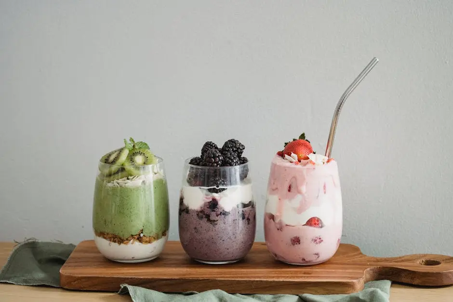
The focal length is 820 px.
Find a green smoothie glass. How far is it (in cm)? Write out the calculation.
Location: (131, 211)
Endpoints: (128, 261), (134, 166)
Size in the image = sqrt((134 - 128)^2 + (261 - 166)^2) = 95 px
Physical size ≈ 11.5 cm
Distance = focal length * physical size / size in the image = 820 * 11.5 / 95 = 99.3 cm
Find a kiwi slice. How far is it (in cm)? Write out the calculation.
Location: (139, 161)
Endpoints: (124, 168), (152, 153)
Size in the image = sqrt((152 - 124)^2 + (168 - 153)^2) = 32 px
Physical size ≈ 3.8 cm
Distance = focal length * physical size / size in the image = 820 * 3.8 / 32 = 97.4 cm
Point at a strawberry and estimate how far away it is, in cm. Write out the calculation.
Location: (299, 149)
Endpoints: (285, 148), (313, 150)
Size in the image = sqrt((313 - 285)^2 + (150 - 148)^2) = 28 px
Physical size ≈ 3.4 cm
Distance = focal length * physical size / size in the image = 820 * 3.4 / 28 = 99.6 cm
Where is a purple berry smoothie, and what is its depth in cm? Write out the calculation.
Location: (217, 231)
Endpoints: (179, 230), (254, 231)
Size in the image = sqrt((254 - 179)^2 + (231 - 230)^2) = 75 px
Physical size ≈ 8.9 cm
Distance = focal length * physical size / size in the image = 820 * 8.9 / 75 = 97.3 cm
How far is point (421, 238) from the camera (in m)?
1.110
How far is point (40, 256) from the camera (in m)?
1.066
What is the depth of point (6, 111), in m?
1.135
